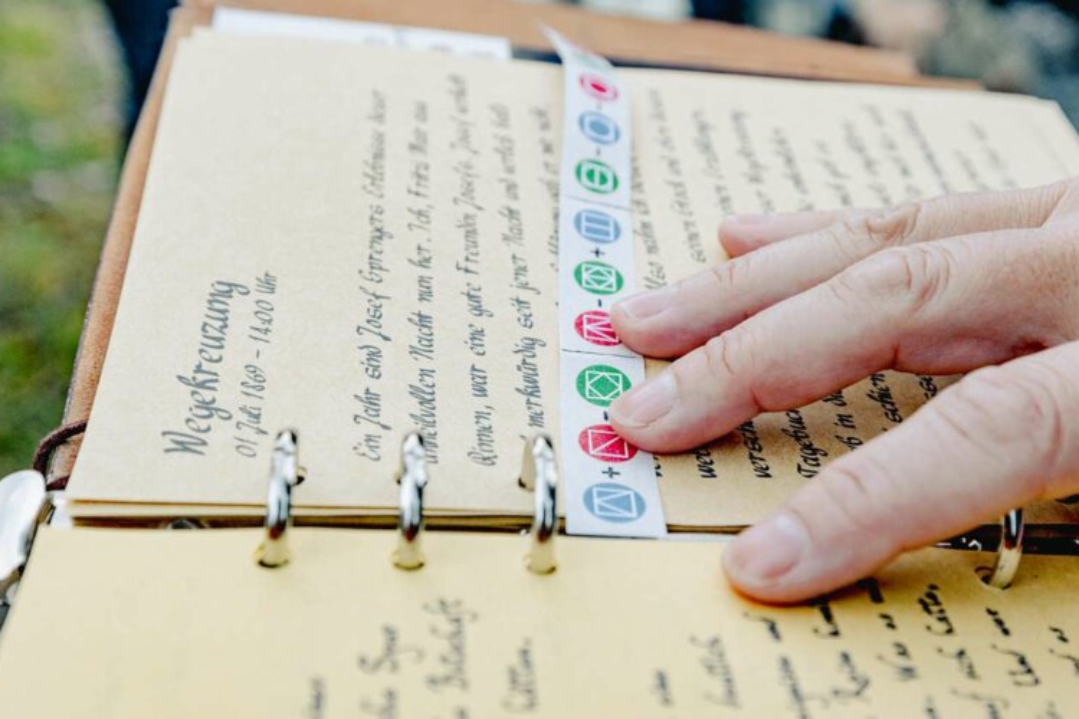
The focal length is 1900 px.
how wide would u say the vertical strip of stickers at <587, 305> is
Report lengths in cm. Tell me briefly.
=> Around 1.4 cm across.
Report the depth value at the vertical strip of stickers at <587, 305>. Report lengths in cm. Tell me briefly.
=> 35.4 cm, roughly.
Can you tell how far the metal binder ring at <543, 502> is from the camera? Report lengths in cm. Answer in a sentence.
=> That's 28.4 cm.
The metal binder ring at <543, 502> length? Report lengths in cm. Answer in a sentence.
=> I make the metal binder ring at <543, 502> about 2.1 cm.
